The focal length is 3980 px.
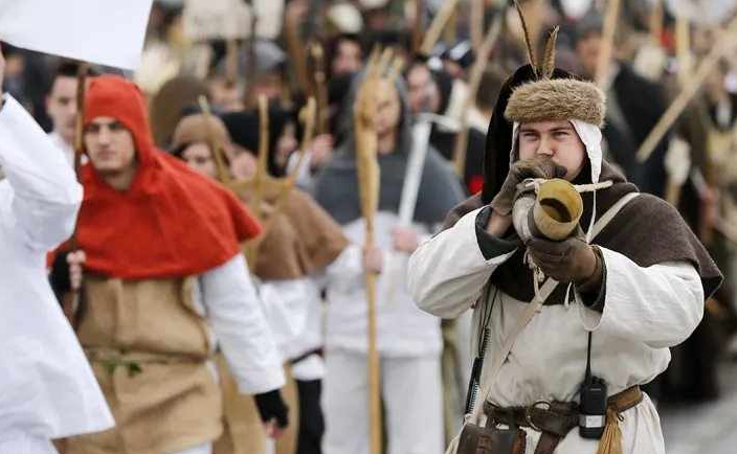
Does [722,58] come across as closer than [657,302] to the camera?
No

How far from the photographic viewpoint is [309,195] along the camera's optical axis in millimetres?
16614

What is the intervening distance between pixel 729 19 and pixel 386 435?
1721 cm

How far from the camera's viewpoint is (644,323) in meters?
8.99

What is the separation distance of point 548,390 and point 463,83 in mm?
12121

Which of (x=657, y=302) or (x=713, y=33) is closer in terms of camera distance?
(x=657, y=302)

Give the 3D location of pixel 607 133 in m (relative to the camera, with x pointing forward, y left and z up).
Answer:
(19.58, -1.18, 0.46)

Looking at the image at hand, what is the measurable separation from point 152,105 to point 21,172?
7159mm

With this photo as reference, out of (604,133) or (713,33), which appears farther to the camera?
(713,33)

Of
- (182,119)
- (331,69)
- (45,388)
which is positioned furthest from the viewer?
(331,69)

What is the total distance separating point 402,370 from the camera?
52.7 ft

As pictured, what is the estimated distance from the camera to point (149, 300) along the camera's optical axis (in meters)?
12.3

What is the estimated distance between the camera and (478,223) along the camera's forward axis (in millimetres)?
9037

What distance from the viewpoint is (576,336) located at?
9449 millimetres

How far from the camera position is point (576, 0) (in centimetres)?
5148

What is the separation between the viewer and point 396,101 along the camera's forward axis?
53.3 ft

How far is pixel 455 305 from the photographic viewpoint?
953 cm

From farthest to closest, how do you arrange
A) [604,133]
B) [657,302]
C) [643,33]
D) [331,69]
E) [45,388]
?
[643,33] → [331,69] → [604,133] → [45,388] → [657,302]

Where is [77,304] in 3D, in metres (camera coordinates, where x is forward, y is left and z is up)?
(12.31, 0.90, -0.24)

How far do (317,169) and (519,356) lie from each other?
9340 millimetres

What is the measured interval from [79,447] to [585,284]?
12.7 ft

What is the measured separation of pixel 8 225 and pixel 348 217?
5477 millimetres

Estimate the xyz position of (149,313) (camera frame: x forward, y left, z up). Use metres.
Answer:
(12.32, 0.68, -0.27)
